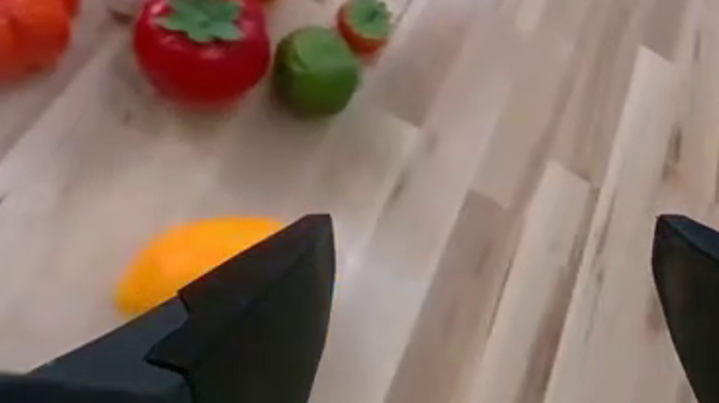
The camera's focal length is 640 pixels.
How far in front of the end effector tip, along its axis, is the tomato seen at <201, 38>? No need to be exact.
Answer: Something like 8 inches.
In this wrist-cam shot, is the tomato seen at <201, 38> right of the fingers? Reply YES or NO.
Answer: NO
